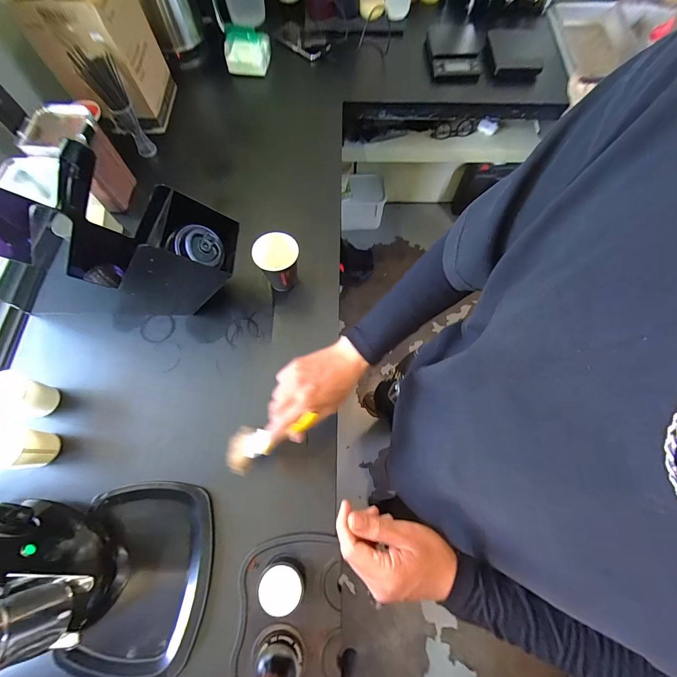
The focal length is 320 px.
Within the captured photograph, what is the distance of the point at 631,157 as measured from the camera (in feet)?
0.596

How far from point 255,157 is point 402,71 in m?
0.528

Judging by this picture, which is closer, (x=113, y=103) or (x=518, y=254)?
(x=518, y=254)

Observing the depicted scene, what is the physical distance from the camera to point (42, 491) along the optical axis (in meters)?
0.513

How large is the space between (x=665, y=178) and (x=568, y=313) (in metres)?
0.079

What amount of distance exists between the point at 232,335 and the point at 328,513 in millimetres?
350

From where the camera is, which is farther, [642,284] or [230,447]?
[230,447]

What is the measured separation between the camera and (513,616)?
0.306 metres

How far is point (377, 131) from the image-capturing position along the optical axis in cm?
104.5

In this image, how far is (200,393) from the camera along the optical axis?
0.561m

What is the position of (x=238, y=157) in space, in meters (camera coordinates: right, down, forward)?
(-0.342, -0.618, 1.105)

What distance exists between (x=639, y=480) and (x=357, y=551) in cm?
24.7

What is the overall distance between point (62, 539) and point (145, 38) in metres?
0.942

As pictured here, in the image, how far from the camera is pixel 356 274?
1587 millimetres

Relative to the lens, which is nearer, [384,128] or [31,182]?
[31,182]

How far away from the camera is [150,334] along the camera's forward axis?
612mm

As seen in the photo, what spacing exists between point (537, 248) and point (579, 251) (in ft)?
0.141

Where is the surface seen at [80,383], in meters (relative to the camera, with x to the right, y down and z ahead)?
(-0.471, 0.082, 0.593)

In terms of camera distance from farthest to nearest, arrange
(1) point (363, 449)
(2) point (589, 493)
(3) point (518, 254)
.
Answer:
(1) point (363, 449)
(3) point (518, 254)
(2) point (589, 493)

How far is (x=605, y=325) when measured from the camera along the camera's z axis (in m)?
0.175

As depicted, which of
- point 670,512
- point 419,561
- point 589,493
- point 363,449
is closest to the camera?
point 670,512

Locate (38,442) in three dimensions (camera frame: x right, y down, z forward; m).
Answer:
(-0.472, 0.164, 0.509)

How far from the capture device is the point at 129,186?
70.2 centimetres
